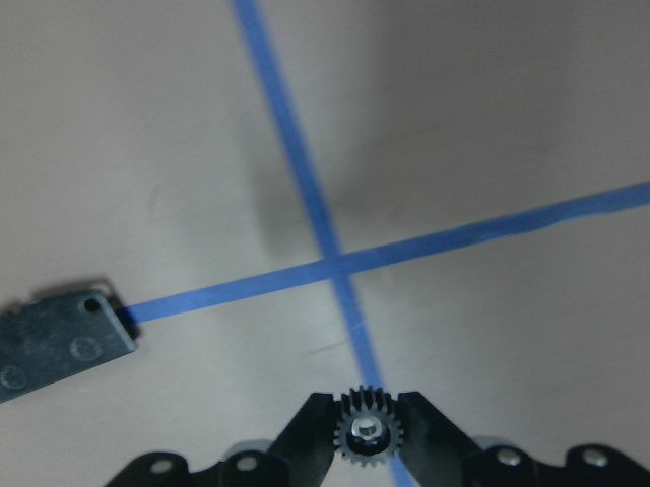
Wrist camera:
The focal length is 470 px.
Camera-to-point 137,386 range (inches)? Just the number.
9.3
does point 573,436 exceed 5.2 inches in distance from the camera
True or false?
true
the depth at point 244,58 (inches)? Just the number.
7.3
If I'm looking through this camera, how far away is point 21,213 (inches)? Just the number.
8.2
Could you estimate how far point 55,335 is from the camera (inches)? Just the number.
8.4
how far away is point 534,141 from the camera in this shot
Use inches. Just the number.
7.6
